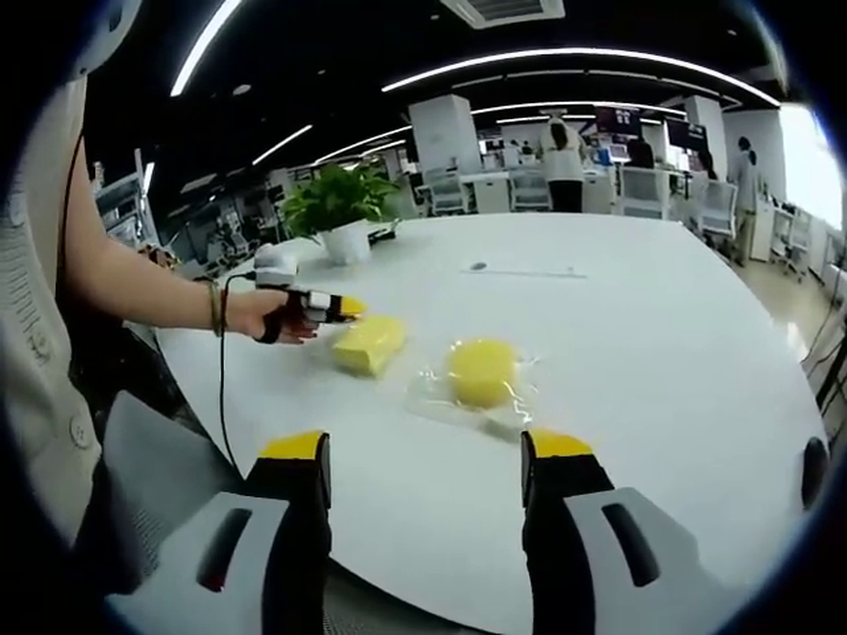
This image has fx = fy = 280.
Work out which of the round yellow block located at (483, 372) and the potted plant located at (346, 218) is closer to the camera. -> The round yellow block.
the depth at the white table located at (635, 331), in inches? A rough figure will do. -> 13 in.
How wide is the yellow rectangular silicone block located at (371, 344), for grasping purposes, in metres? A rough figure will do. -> 0.10 m.
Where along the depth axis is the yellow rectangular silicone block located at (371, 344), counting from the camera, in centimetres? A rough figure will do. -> 37 cm.
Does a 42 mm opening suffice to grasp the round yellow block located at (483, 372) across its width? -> No.
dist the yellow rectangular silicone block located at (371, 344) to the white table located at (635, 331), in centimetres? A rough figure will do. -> 38 cm.
